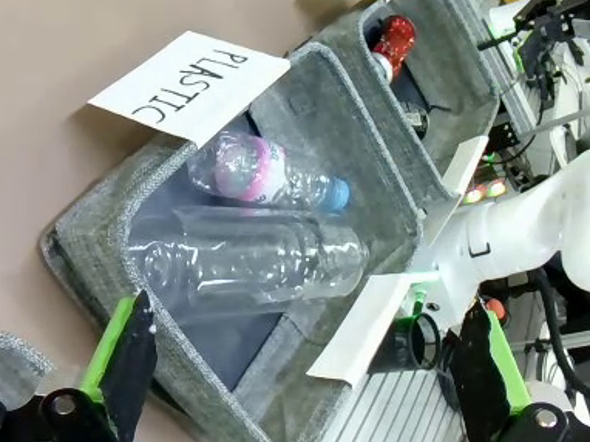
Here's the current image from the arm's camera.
Range to point (x=308, y=56)?

0.466m

Please report the distance between the lens and the red can at (x=393, y=39).

0.687m

Tell me how much more distant point (x=317, y=214) is than point (x=136, y=56).

0.102m

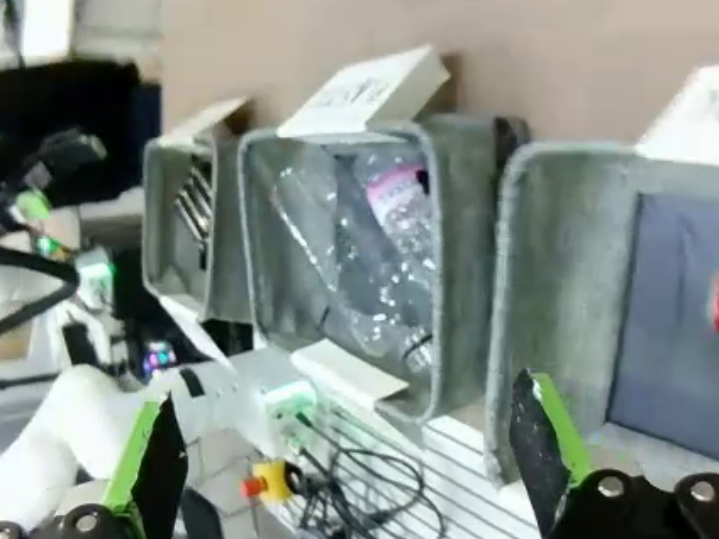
Range to point (x=670, y=526)?

0.094m

Please report the distance between the lens and point (x=155, y=290).

0.867m

Tell me how much more distant point (x=228, y=405) is than point (x=640, y=341).

0.542m

